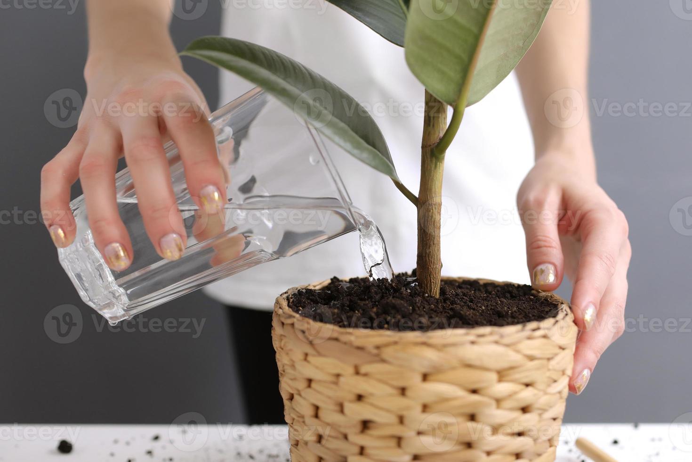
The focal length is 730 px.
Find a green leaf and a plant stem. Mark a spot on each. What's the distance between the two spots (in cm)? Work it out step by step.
Green leaf: at (301, 95), depth ~ 36.2 cm
Plant stem: at (431, 197), depth ~ 41.7 cm
Gap in the image plane ~ 8.5 cm
Depth gap = 41.7 - 36.2 = 5.5 cm
Straight-line distance = sqrt(gap in the image plane**2 + depth gap**2) = sqrt(8.5**2 + 5.5**2) = 10.1 cm
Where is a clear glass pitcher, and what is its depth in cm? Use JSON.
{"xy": [249, 221], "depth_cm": 44.7}
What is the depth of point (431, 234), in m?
0.426
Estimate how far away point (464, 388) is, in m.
0.340
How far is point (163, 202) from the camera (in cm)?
40.6
